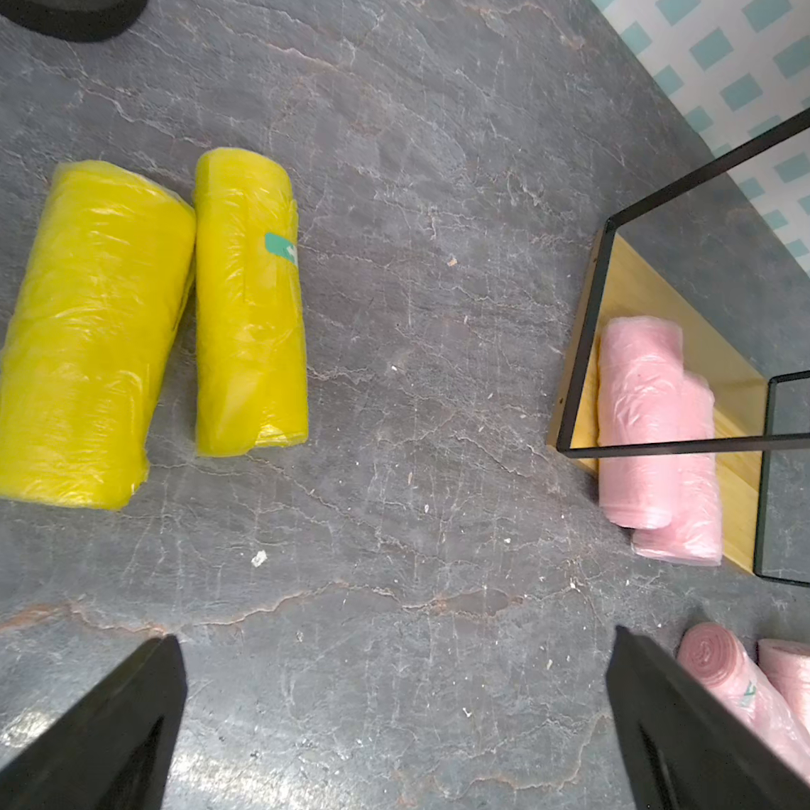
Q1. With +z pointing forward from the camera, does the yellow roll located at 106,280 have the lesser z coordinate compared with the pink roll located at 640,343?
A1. yes

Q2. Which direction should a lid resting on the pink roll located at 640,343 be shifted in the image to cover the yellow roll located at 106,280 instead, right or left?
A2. left

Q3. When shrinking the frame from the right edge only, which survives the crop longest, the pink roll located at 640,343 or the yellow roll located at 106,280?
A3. the yellow roll

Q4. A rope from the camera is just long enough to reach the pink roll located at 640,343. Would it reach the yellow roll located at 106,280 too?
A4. yes

